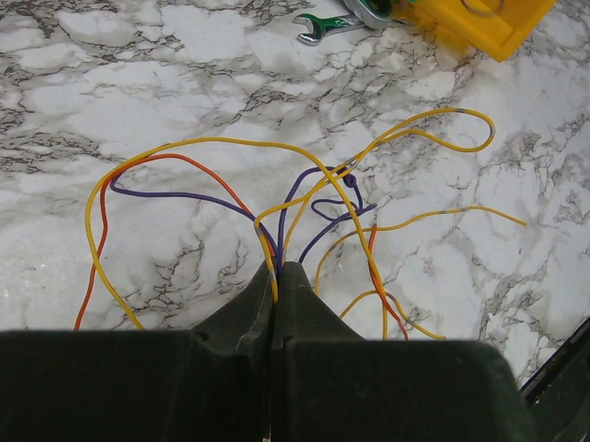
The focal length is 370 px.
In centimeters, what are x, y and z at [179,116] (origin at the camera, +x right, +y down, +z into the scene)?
(-7.3, -6.6, 23.0)

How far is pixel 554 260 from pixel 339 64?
31.0 cm

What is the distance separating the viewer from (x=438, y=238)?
0.31 metres

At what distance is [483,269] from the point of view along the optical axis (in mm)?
333

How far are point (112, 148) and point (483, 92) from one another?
36.6 cm

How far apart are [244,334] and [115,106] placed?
19.0 cm

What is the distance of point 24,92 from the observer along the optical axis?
0.20 m

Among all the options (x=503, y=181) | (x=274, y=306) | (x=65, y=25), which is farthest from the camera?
(x=503, y=181)

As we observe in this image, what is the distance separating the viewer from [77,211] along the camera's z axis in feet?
0.64

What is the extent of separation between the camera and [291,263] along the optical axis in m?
0.14

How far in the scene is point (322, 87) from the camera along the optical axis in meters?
0.29

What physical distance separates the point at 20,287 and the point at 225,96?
0.529ft

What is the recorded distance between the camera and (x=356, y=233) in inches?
10.81

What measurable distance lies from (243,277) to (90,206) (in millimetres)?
95

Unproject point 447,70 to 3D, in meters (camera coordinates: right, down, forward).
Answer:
(0.153, -0.151, 0.364)

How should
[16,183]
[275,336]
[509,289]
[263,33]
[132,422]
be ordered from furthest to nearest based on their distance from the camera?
1. [509,289]
2. [263,33]
3. [16,183]
4. [275,336]
5. [132,422]

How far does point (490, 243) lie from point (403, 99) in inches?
6.25

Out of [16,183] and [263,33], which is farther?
[263,33]

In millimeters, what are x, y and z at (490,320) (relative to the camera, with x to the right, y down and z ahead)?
(176, 89, 325)

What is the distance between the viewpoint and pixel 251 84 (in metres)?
0.26

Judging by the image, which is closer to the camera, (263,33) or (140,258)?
(140,258)

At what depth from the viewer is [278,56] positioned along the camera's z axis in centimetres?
27.3

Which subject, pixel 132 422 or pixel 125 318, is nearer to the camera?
pixel 132 422
